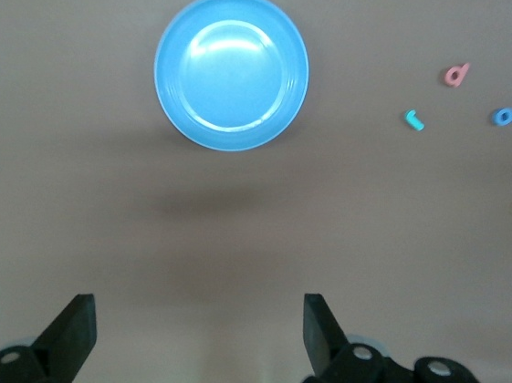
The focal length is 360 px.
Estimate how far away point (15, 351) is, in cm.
10.5
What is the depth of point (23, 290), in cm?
54.8
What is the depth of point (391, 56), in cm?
47.5
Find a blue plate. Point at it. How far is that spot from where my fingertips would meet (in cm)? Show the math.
Where the fingertips would meet: at (200, 301), depth: about 16.4 cm
Blue plate: at (233, 66), depth: about 46.4 cm
Ahead = object depth - fingertip depth = 46.4 - 16.4 = 30.0 cm
Right of the fingertips: about 2.4 cm
Down from the fingertips: about -19.6 cm
Distance = sqrt(ahead^2 + right^2 + down^2) = sqrt(30.0^2 + 2.4^2 + (-19.6)^2) = 35.9 cm
